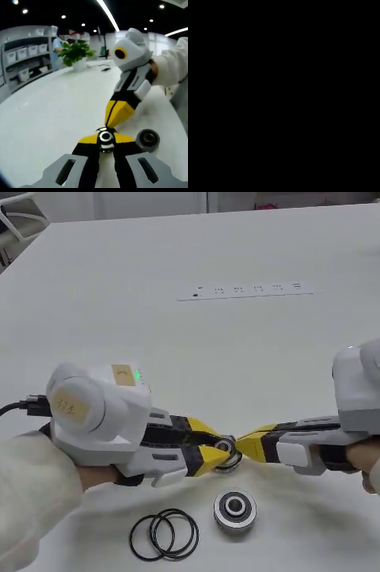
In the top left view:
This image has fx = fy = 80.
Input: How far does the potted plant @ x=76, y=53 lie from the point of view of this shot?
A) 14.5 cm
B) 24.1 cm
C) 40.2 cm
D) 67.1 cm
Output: D
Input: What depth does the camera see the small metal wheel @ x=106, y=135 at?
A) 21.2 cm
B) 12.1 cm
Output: B
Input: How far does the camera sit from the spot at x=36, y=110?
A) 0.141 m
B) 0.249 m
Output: B
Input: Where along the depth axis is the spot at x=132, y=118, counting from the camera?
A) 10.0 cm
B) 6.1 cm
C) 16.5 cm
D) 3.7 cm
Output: C
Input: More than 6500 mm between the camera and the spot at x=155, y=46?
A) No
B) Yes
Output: A
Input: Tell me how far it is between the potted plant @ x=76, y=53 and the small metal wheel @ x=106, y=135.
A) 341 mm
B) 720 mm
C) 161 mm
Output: B
